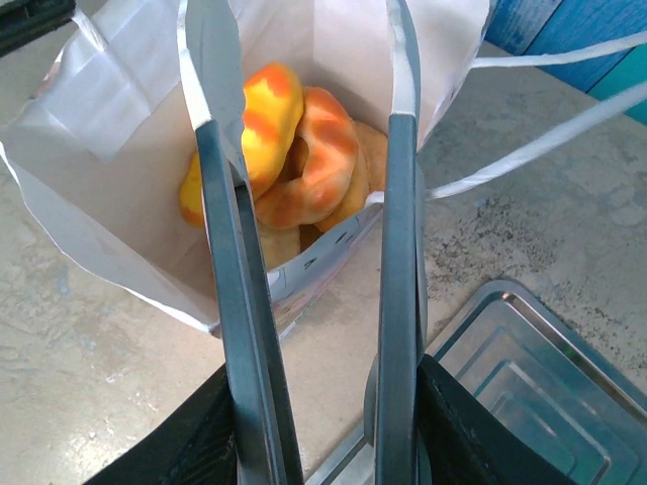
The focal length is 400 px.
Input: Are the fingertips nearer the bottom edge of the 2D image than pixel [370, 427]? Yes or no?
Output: no
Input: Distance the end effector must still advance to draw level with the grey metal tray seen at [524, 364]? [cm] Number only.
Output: 22.2
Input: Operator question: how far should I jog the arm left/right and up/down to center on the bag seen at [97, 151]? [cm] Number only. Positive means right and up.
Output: [-11.5, 2.2]
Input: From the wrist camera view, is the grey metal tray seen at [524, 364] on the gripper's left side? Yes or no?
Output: no
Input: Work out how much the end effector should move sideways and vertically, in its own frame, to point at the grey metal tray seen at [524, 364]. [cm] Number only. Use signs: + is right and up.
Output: [19.5, -21.7]
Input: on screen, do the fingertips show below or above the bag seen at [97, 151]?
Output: below
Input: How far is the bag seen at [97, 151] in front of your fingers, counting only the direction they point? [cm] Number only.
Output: 12.2
